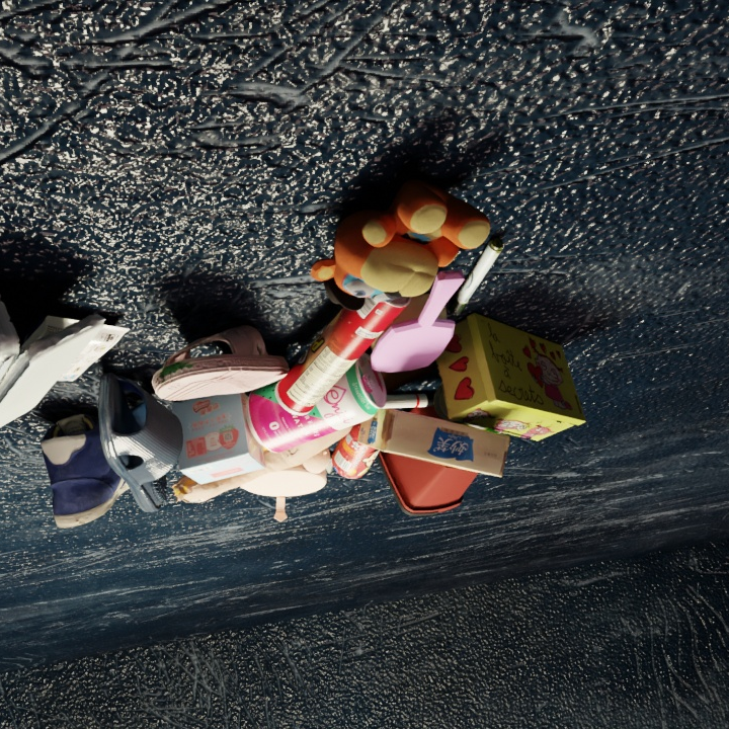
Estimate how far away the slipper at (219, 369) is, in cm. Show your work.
Opposite edges: (159, 398), (283, 357)
Real size across the view ≈ 14.5 cm
Size in pixels = √((283 − 159)² + (398 − 357)²) = 131 px
Focal length ≈ 930 px
Distance = focal length × real size / size in pixels = 930 × 14.5 / 131 = 102.9 cm
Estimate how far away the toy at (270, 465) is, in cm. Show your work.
Opposite edges: (174, 492), (348, 431)
Real size across the view ≈ 25.3 cm
Size in pixels = √((348 − 174)² + (492 − 431)²) = 184 px
Distance = focal length × real size / size in pixels = 930 × 25.3 / 184 = 127.9 cm
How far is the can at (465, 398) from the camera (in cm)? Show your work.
Opposite edges: (433, 403), (502, 419)
Real size across the view ≈ 10.3 cm
Size in pixels = √((502 − 433)² + (419 − 403)²) = 71 px
Distance = focal length × real size / size in pixels = 930 × 10.3 / 71 = 134.9 cm
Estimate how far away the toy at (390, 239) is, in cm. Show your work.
Opposite edges: (311, 274), (490, 224)
Real size across the view ≈ 17.3 cm
Size in pixels = √((490 − 311)² + (274 − 224)²) = 186 px
Distance = focal length × real size / size in pixels = 930 × 17.3 / 186 = 86.5 cm
